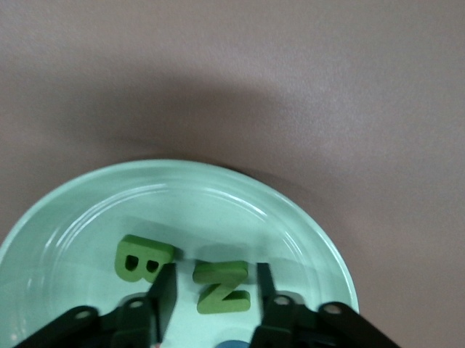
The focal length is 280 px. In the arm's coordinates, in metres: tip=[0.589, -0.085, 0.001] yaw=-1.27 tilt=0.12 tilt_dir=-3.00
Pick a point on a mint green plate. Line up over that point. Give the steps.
Mint green plate: at (215, 213)
Where the gripper would land: (215, 277)
Offset right in the image ≈ 0.002 m
Offset up in the image ≈ 0.039 m
Image right, in the arm's axes = (cos(yaw), sin(yaw)) = (cos(-1.27), sin(-1.27)) = (0.296, -0.955)
Image up, in the arm's axes = (-sin(yaw), cos(yaw)) = (0.955, 0.296)
Move = offset right × image right + offset up × image up = 0.002 × (0.296, -0.955) + 0.039 × (0.955, 0.296) = (0.038, 0.010) m
Goal = tip + move = (0.589, -0.085) + (0.038, 0.010) = (0.627, -0.075) m
Length of the move = √(0.038² + 0.010²) = 0.039 m
Lined up to begin with (within 0.02 m)? 0.039 ≥ 0.02, so no
